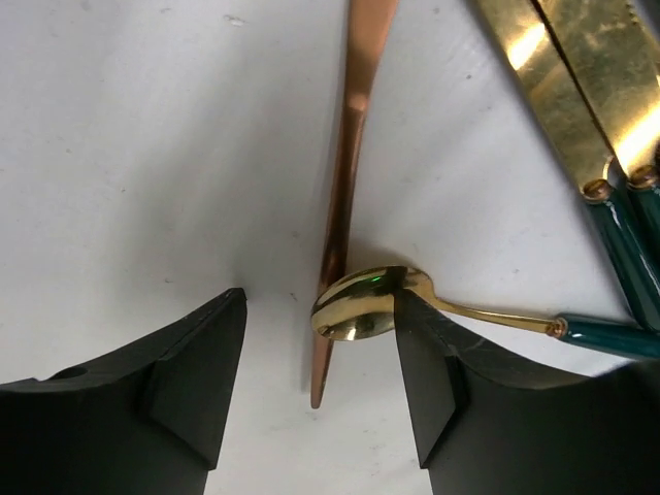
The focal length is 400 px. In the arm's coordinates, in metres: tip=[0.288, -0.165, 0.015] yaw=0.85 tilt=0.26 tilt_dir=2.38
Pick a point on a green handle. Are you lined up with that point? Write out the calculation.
Green handle: at (594, 334)
Where the gripper would land: (317, 297)
Offset right in the image ≈ 0.111 m
Offset up in the image ≈ -0.021 m
Image right, in the arm's axes = (cos(yaw), sin(yaw)) = (cos(0.85), sin(0.85)) = (0.660, 0.751)
Image up, in the arm's axes = (-sin(yaw), cos(yaw)) = (-0.751, 0.660)
Move = offset right × image right + offset up × image up = 0.111 × (0.660, 0.751) + (-0.021) × (-0.751, 0.660) = (0.089, 0.070) m
New position = tip + move = (0.288, -0.165) + (0.089, 0.070) = (0.377, -0.095) m
Length of the move = √(0.089² + 0.070²) = 0.113 m
Lined up (within 0.02 m)? 0.113 ≥ 0.02, so no
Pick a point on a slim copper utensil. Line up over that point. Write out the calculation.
Slim copper utensil: at (363, 30)
Where the gripper would land: (317, 297)
Offset right in the image ≈ 0.013 m
Offset up in the image ≈ 0.088 m
Image right, in the arm's axes = (cos(yaw), sin(yaw)) = (cos(0.85), sin(0.85)) = (0.660, 0.751)
Image up, in the arm's axes = (-sin(yaw), cos(yaw)) = (-0.751, 0.660)
Move = offset right × image right + offset up × image up = 0.013 × (0.660, 0.751) + 0.088 × (-0.751, 0.660) = (-0.058, 0.068) m
New position = tip + move = (0.288, -0.165) + (-0.058, 0.068) = (0.230, -0.097) m
Length of the move = √((-0.058)² + 0.068²) = 0.089 m
Lined up to begin with (within 0.02 m)? 0.089 ≥ 0.02, so no
